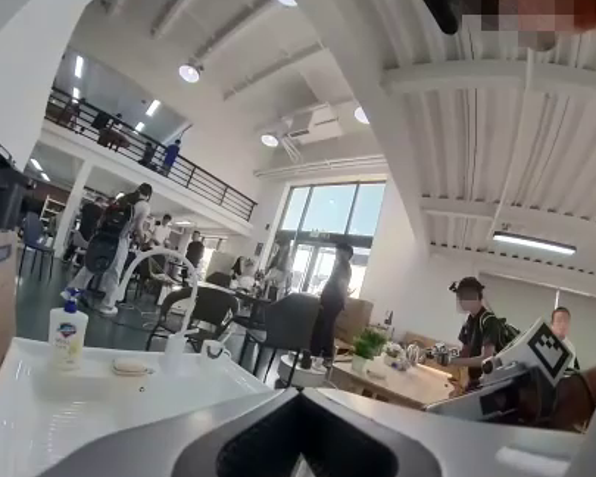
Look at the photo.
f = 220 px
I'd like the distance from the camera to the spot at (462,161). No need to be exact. 2.1 meters
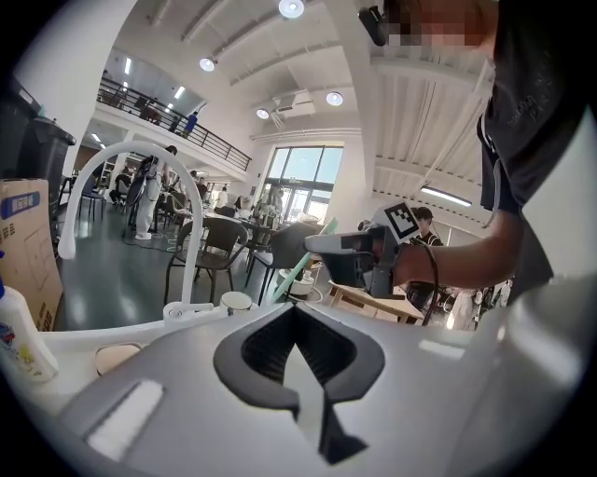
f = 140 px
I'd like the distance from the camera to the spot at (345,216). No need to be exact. 4.4 meters
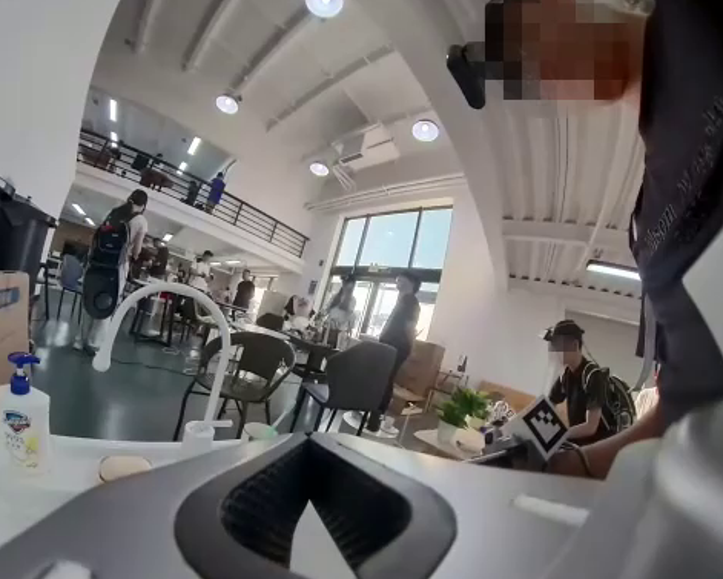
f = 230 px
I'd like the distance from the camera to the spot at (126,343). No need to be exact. 1.8 meters
